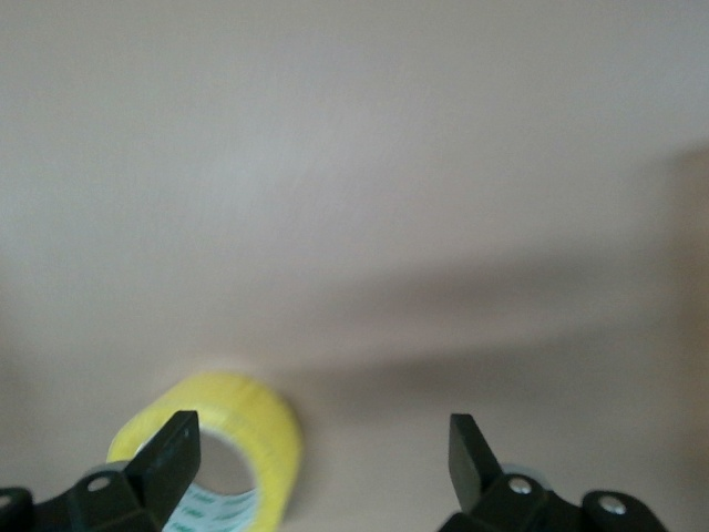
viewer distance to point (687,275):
26.3 centimeters.
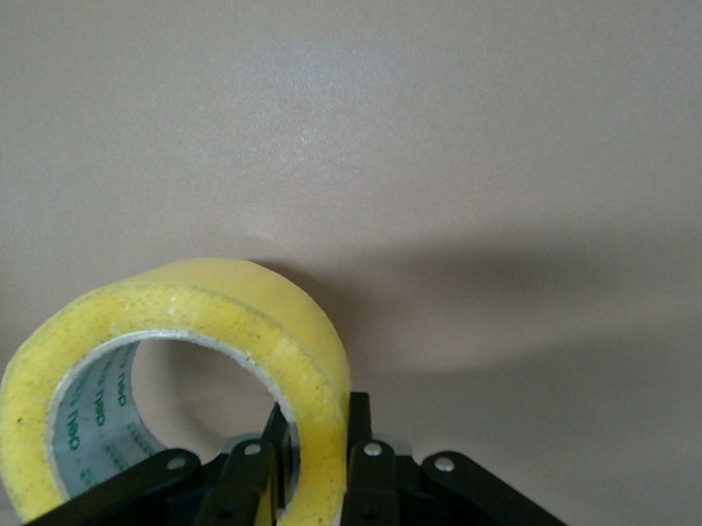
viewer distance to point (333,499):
13.2 centimeters.
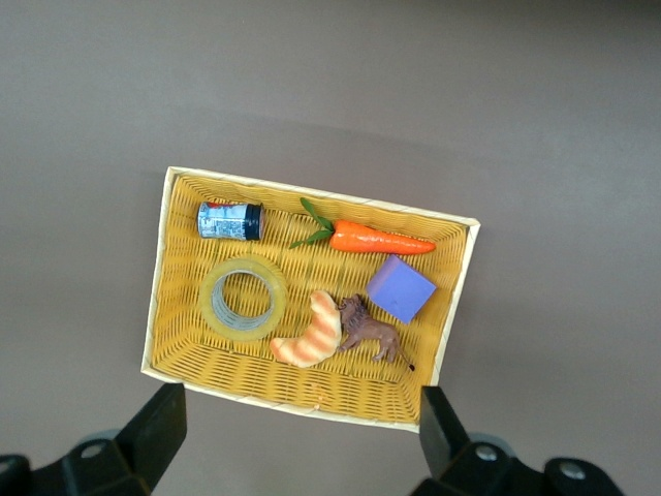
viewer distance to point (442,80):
52.4 centimeters.
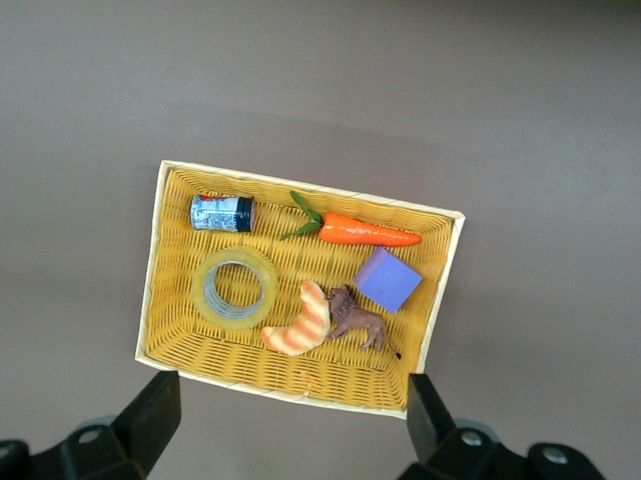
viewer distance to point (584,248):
55.1 centimeters.
